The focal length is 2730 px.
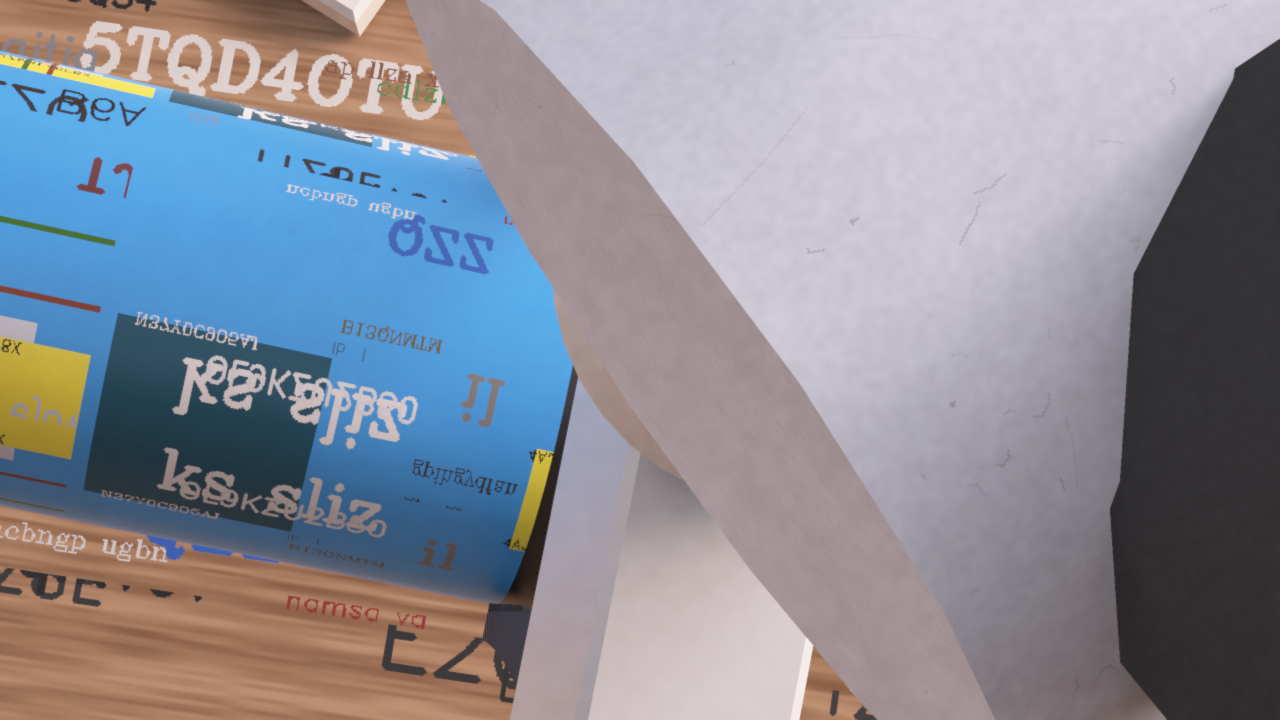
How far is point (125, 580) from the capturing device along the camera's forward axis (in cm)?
69.3

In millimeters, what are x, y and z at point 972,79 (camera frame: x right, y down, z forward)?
(19, -16, 152)

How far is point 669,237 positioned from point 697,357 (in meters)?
0.019

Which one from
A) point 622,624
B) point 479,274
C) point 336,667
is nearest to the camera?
point 622,624

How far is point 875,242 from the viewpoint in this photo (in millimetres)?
150

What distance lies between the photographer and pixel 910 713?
187 mm

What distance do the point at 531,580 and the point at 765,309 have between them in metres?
0.317

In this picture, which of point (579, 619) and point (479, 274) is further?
point (479, 274)

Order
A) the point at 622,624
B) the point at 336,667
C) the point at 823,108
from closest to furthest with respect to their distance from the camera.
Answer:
the point at 823,108, the point at 622,624, the point at 336,667

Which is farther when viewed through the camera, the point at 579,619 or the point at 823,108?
the point at 579,619

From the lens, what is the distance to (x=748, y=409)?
0.168m

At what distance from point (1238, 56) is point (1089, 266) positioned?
0.015 meters

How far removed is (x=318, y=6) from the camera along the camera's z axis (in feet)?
2.368

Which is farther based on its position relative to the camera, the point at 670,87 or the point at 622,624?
the point at 622,624

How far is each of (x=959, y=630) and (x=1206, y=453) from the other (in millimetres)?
17

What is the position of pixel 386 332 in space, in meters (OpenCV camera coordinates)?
(-0.041, -0.004, 0.442)

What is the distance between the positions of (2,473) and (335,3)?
28.9cm

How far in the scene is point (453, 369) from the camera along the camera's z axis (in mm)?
444

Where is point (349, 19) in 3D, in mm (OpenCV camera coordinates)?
(-76, -89, 715)

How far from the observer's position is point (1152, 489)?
0.499ft

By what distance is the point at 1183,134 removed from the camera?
15.2 centimetres

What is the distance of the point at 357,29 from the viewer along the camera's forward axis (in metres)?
0.719
